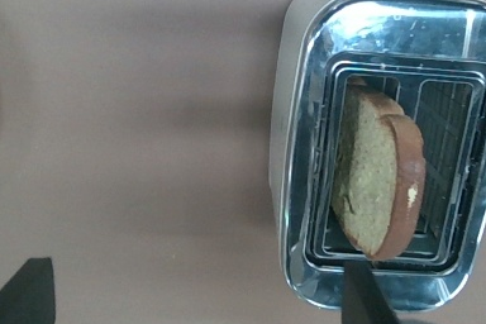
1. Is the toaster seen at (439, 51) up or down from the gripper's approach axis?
up
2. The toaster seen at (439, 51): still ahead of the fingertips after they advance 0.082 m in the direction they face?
Yes.
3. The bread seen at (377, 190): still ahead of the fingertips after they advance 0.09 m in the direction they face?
Yes.
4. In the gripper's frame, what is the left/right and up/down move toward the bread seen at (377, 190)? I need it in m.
0.11 right, then 0.02 down
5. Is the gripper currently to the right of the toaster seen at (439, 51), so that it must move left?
No.
